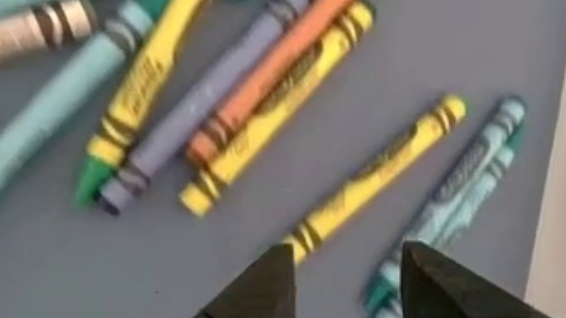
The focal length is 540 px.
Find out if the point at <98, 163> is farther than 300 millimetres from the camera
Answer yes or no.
No
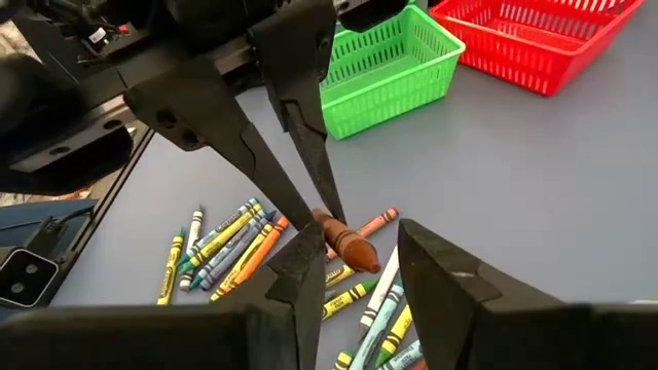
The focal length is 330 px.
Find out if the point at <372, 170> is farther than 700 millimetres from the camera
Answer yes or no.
No
